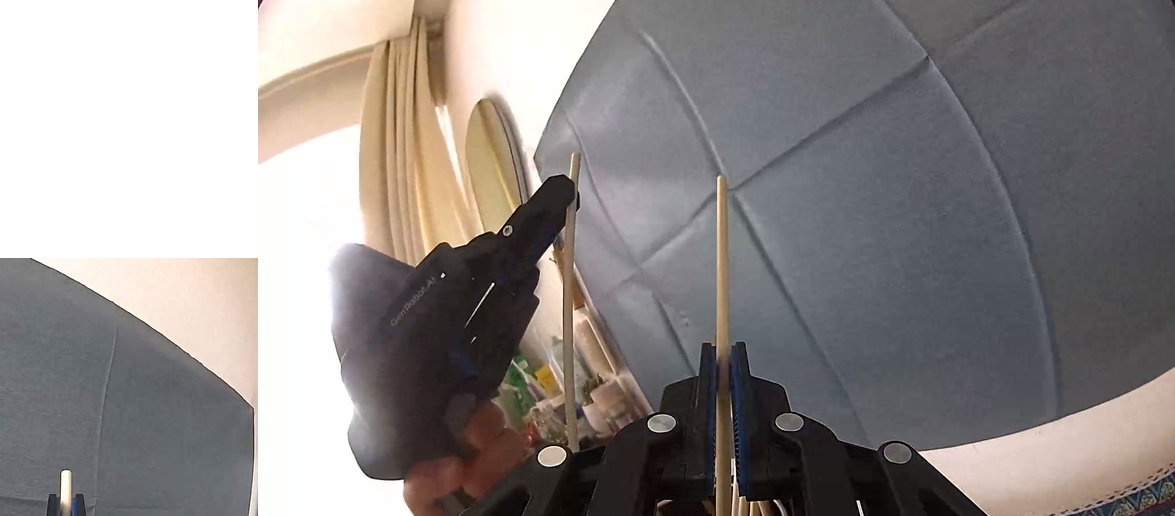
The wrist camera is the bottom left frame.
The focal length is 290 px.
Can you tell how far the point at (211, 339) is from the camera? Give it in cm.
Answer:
67.8 centimeters
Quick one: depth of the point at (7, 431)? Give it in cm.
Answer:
27.7 centimeters
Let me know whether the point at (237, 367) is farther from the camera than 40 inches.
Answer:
no
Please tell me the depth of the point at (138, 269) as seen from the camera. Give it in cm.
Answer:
52.0 centimeters
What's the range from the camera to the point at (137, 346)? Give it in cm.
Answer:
46.2 centimeters
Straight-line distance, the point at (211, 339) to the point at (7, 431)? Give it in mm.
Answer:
543 millimeters
